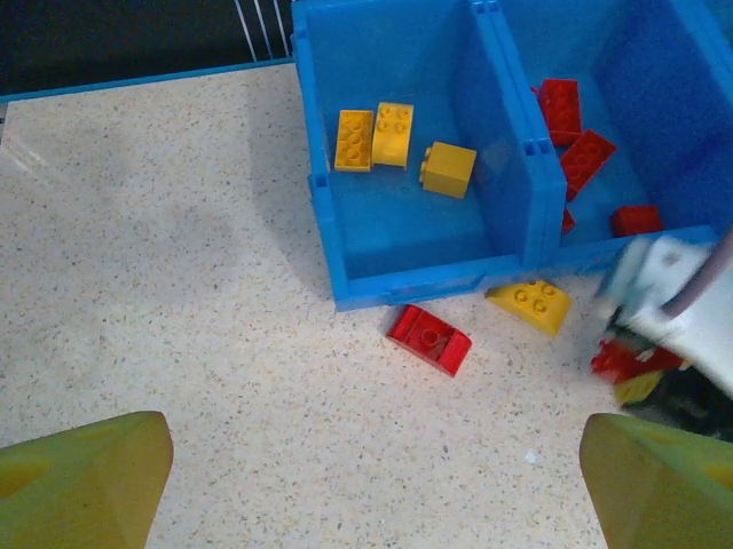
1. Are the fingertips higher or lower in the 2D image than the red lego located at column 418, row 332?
Lower
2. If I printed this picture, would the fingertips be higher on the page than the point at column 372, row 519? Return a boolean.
True
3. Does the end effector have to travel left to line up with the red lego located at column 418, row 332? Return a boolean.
False
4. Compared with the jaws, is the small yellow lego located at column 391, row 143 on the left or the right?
right
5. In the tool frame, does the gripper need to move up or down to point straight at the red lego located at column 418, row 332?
down
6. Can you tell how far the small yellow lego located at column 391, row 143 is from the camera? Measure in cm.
39.1
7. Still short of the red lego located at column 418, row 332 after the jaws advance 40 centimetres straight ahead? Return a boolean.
False
